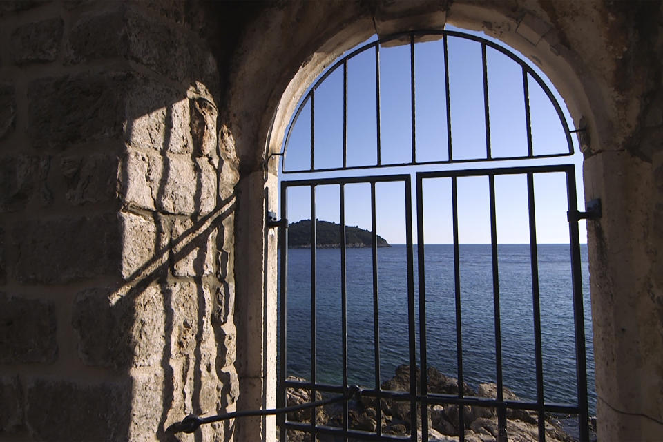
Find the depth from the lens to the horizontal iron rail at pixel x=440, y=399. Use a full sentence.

The estimated depth of the horizontal iron rail at pixel x=440, y=399 from the camera is 1.80 meters.

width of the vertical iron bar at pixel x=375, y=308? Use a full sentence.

Measured across, the vertical iron bar at pixel x=375, y=308 comes to 0.02 meters.

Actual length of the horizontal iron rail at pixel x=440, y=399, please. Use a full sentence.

A ruler laid along the horizontal iron rail at pixel x=440, y=399 would read about 1.20 meters.

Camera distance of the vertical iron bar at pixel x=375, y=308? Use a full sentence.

From the lens, the vertical iron bar at pixel x=375, y=308 is about 1.87 meters away.

